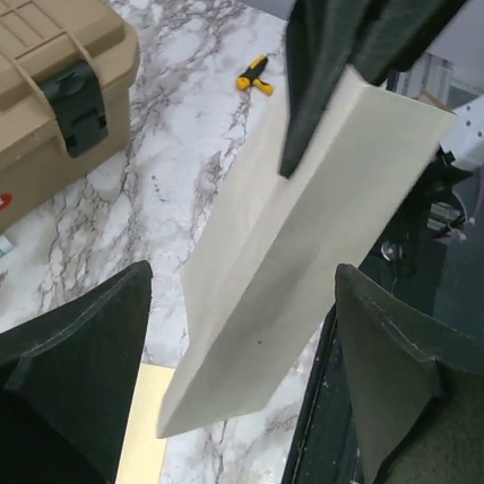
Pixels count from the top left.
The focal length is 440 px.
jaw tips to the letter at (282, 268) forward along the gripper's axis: 17mm
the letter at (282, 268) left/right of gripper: right
